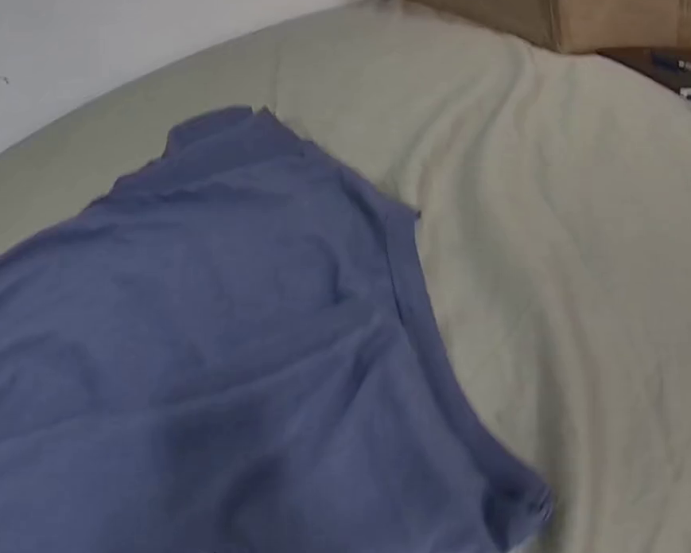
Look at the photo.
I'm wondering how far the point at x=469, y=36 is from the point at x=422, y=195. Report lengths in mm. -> approximately 435 millimeters
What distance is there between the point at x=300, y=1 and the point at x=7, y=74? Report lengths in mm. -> approximately 688 millimeters
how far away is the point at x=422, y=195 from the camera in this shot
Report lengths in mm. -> approximately 323 millimeters
